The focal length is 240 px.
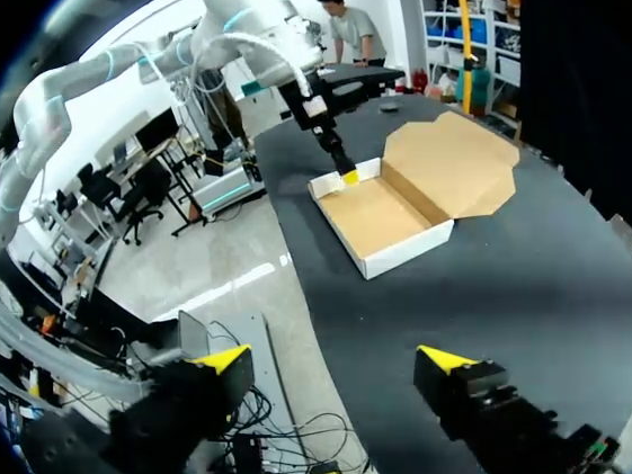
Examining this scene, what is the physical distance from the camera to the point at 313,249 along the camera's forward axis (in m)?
0.360

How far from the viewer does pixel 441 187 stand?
0.313 meters

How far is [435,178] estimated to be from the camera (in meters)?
0.325

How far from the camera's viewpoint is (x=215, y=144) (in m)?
1.761

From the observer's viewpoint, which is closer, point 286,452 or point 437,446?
point 437,446

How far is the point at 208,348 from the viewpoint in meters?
0.972

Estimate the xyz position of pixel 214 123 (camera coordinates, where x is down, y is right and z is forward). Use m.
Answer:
(-0.968, -0.856, 1.691)

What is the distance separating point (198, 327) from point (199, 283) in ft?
1.631

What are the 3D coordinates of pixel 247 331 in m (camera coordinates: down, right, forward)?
(0.434, -0.327, 1.007)

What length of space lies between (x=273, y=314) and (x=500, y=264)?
1.065 m

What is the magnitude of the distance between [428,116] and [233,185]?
1425 millimetres

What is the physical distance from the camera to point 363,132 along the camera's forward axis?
1.969 feet

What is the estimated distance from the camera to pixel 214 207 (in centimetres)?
173.0

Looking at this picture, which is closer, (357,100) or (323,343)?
(323,343)

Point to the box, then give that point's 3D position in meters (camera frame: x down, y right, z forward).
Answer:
(388, 213), at (-0.040, 0.116, 0.370)

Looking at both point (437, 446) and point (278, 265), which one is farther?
point (278, 265)

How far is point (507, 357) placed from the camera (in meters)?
0.181

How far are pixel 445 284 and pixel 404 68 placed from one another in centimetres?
381.5
